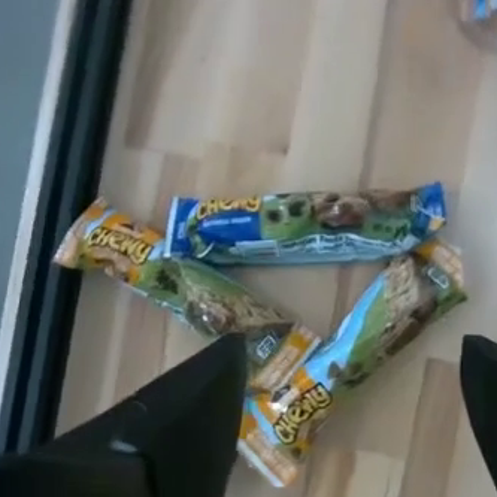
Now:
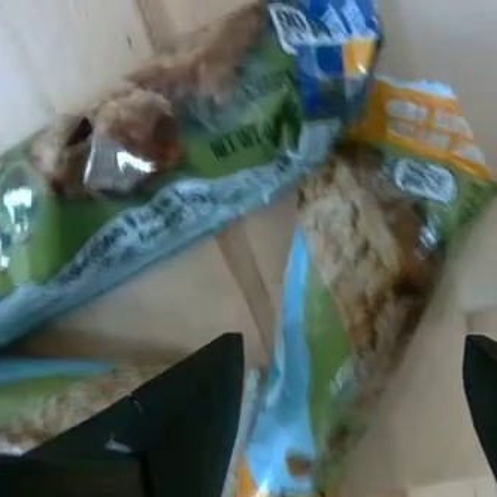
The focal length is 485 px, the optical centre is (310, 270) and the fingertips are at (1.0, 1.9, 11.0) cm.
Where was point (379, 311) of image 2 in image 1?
[401, 318]
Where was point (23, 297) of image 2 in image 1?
[266, 243]
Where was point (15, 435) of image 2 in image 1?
[215, 299]
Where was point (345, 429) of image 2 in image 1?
[360, 368]
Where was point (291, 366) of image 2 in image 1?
[352, 322]
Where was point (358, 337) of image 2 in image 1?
[388, 323]
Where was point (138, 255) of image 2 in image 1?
[312, 254]
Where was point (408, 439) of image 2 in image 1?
[371, 416]
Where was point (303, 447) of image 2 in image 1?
[340, 363]
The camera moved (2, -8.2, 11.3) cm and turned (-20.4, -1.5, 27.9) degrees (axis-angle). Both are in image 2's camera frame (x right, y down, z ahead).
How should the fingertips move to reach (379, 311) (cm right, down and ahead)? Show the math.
Match in image 1: (401, 318)
Lens distortion: small
Corrected for the turn = (401, 318) rotated by (20.4, 1.5, -27.9) degrees = (388, 94)
Disparity in y = 94 - 311 = -217 px
Pixels from centre = 94 - 270 = -176 px
Depth = (focal length × move down - pixels from centre × move ahead) / disparity = (485 × (-8.2) - (-176) × 11.3) / (-217) = (-3977 - (-1988.8)) / (-217) = -1988.2 / (-217) = 9.2 cm
Right of the camera = (x - centre x) × depth / focal length = (379 - 310) × 9.2 / 485 = 1.3 cm
Down from the camera = (y - centre y) × depth / focal length = (311 - 270) × 9.2 / 485 = 0.8 cm
Offset = (right, down, depth) - fingertips = (1.3, 0.8, 9.2) - (1.0, 1.9, 11.0) = (0.3, -1.1, -1.8) cm
Between the fingers? maybe
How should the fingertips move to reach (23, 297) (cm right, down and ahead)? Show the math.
Match in image 1: (266, 243)
Lens distortion: small
Corrected for the turn = (266, 243) rotated by (20.4, 1.5, -27.9) degrees = (224, 90)
Disparity in y = 90 - 297 = -207 px
Pixels from centre = 90 - 270 = -180 px
Depth = (focal length × move down - pixels from centre × move ahead) / disparity = (485 × (-8.2) - (-180) × 11.3) / (-207) = (-3977 - (-2034)) / (-207) = -1943 / (-207) = 9.4 cm
Right of the camera = (x - centre x) × depth / focal length = (23 - 310) × 9.4 / 485 = -5.6 cm
Down from the camera = (y - centre y) × depth / focal length = (297 - 270) × 9.4 / 485 = 0.5 cm
Offset = (right, down, depth) - fingertips = (-5.6, 0.5, 9.4) - (1.0, 1.9, 11.0) = (-6.6, -1.4, -1.6) cm
Between the fingers? no
